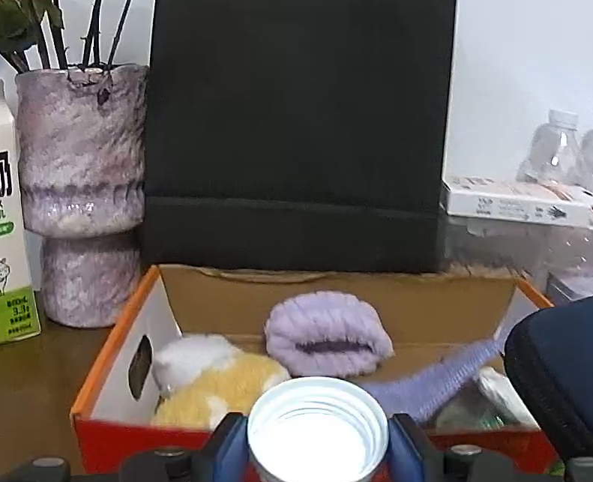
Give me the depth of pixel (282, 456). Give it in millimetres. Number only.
137

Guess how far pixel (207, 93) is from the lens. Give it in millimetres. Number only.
452

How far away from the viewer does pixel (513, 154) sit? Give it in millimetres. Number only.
578

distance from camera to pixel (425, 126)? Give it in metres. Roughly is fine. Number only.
0.45

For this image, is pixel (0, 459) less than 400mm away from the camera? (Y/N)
Y.

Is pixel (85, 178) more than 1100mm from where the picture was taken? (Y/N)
N.

